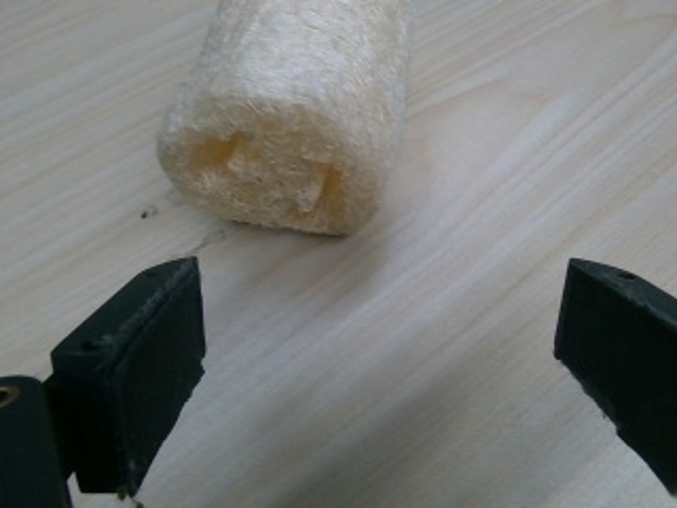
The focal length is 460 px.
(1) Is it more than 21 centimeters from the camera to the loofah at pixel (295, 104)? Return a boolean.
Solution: False
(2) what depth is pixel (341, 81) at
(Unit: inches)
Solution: Roughly 4.3 inches.
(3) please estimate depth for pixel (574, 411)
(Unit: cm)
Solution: Roughly 12.8 centimeters.
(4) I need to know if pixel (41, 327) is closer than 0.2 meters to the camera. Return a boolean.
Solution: True
